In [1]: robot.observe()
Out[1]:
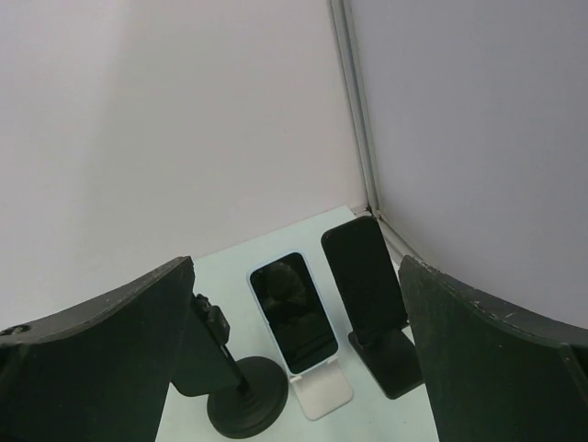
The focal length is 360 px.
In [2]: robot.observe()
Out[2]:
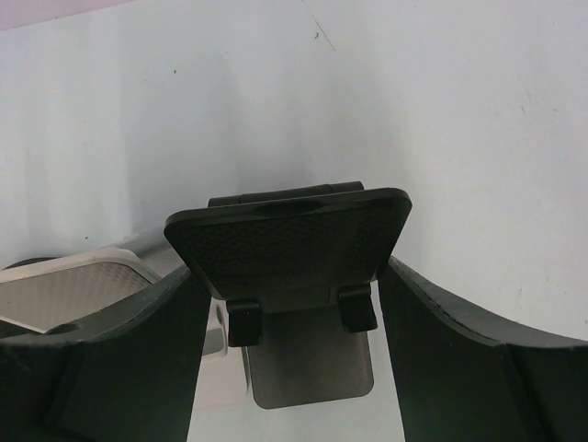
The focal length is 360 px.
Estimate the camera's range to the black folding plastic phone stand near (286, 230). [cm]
10.1

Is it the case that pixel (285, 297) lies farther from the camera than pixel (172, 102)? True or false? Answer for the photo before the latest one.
False.

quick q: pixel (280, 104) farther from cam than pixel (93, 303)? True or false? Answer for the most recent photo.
True.

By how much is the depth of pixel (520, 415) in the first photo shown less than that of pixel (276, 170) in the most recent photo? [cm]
16.2

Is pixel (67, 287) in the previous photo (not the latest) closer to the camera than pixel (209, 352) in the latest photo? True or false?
False.

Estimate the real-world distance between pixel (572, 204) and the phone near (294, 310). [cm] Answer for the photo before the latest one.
30.6

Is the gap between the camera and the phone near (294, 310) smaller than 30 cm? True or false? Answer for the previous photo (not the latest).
False.

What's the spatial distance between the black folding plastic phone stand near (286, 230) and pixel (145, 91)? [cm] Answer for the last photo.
20.1

